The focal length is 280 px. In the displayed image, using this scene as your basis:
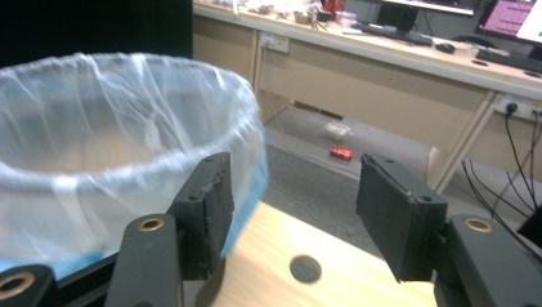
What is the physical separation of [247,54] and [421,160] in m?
1.320

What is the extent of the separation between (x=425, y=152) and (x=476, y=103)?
789 mm

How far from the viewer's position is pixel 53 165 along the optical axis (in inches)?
11.96

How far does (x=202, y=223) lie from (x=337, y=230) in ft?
4.360

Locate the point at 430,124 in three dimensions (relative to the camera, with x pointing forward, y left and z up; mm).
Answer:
(1346, -770, 140)

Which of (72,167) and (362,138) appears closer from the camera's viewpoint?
(72,167)

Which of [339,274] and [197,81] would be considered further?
[339,274]

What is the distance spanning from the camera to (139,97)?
1.090ft

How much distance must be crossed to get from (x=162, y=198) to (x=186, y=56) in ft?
4.286

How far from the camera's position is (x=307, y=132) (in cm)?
199.5

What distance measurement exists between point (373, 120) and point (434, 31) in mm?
678

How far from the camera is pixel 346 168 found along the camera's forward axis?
170.3cm

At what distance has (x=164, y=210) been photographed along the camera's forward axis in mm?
170

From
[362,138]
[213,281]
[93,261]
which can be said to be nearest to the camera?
[93,261]

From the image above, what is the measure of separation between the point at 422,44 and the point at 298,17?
0.642 m

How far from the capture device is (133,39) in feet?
3.766

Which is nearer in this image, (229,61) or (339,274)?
(339,274)

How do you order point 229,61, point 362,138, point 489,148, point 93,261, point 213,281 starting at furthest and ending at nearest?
point 362,138
point 229,61
point 489,148
point 213,281
point 93,261

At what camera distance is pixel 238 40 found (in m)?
1.577

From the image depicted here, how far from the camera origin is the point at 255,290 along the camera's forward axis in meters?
0.388

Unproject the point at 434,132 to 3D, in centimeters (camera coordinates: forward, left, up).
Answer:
(135.6, -79.4, 10.3)

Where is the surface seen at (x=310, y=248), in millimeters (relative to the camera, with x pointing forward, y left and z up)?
(457, -65, -154)

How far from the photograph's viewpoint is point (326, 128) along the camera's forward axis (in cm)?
206.3
